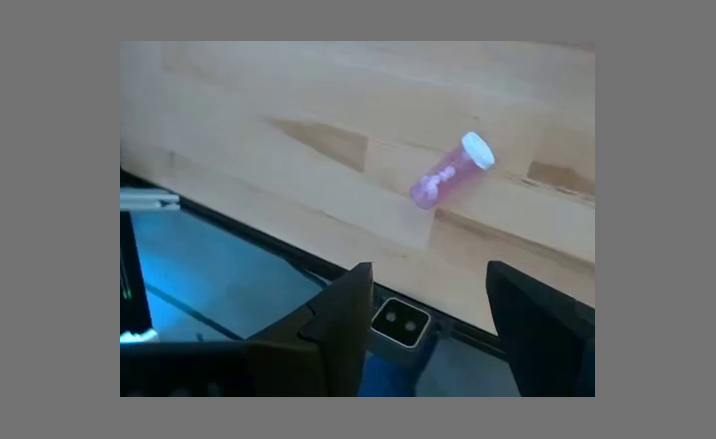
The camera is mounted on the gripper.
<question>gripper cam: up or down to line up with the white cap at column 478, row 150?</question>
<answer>Up</answer>
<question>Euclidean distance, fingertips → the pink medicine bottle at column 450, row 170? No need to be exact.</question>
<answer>Roughly 15cm</answer>
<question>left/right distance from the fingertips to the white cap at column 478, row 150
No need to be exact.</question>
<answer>Right 4cm</answer>
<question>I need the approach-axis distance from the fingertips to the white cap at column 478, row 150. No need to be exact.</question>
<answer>Roughly 12cm</answer>
